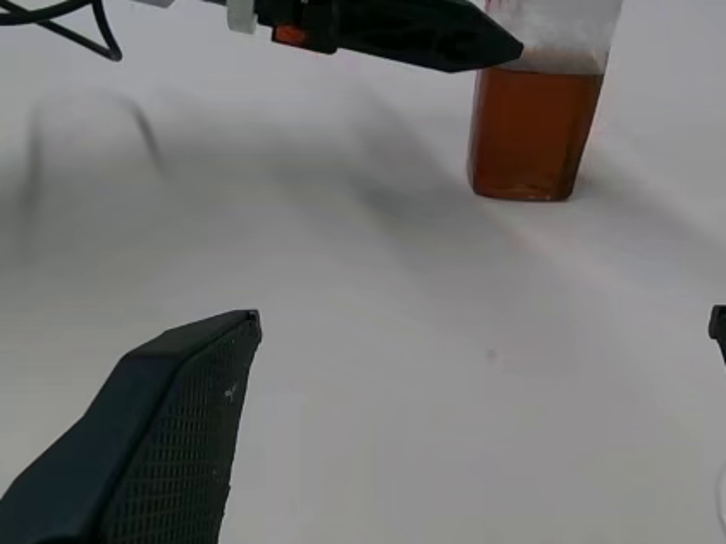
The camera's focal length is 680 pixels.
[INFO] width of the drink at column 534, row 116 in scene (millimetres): 57
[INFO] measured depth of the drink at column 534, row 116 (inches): 13
